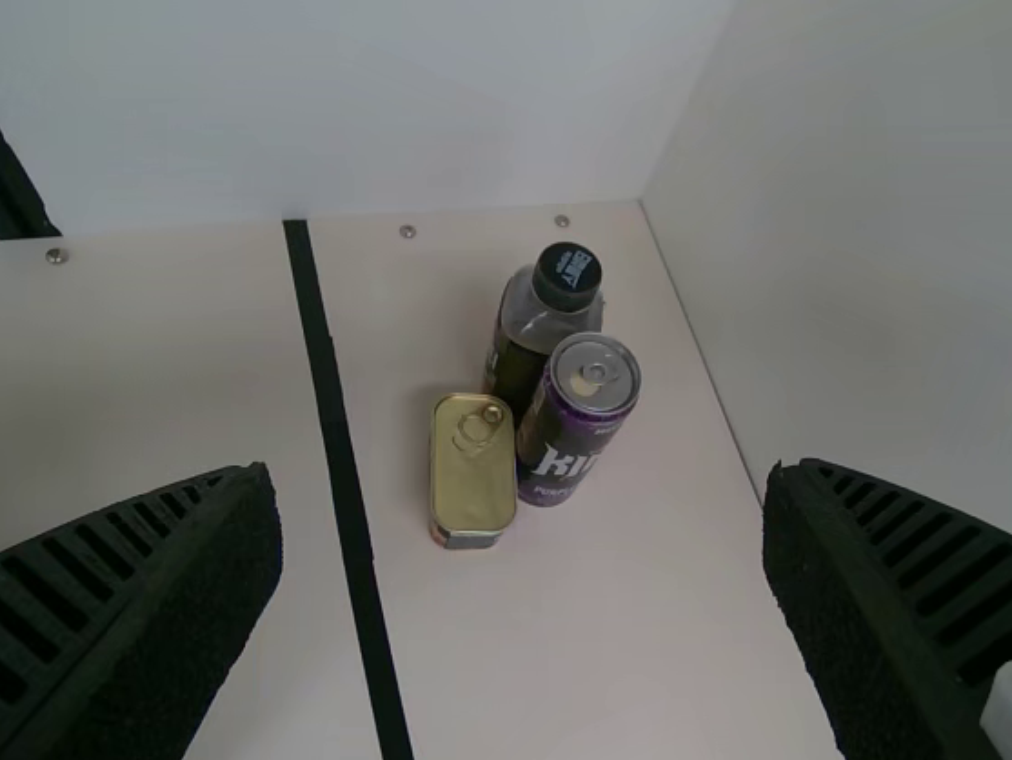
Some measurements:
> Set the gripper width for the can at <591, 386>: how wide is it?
Around 2.0 in, I'd say.
